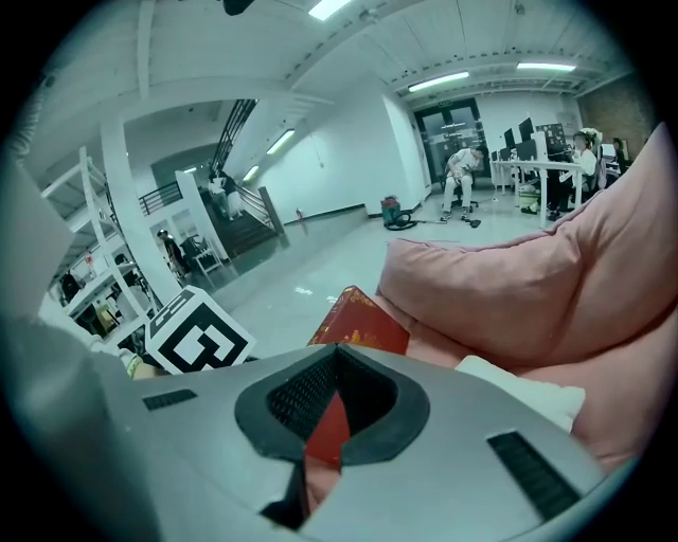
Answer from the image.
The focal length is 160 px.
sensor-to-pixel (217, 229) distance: 2.9 m
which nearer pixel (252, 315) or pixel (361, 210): pixel (252, 315)
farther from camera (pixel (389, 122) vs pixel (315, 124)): pixel (315, 124)
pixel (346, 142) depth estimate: 2.8 m
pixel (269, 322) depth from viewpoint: 1.3 m
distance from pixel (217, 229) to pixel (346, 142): 3.3 m
